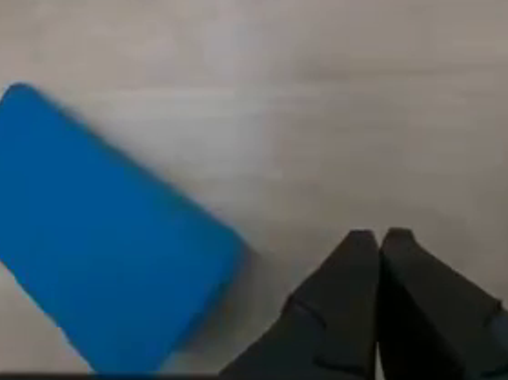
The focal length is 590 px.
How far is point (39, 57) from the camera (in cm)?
12.1
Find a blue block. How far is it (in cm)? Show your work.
Position in the image: (48, 188)
Edge pixels: (35, 300), (133, 163)
Apparent span = sqrt((133 - 35)^2 + (300 - 163)^2) = 168 px
Actual span: about 3.2 cm
Distance = focal length * actual span / apparent span = 590 * 3.2 / 168 = 11.2 cm
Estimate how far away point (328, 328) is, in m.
0.067
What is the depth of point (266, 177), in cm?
12.2
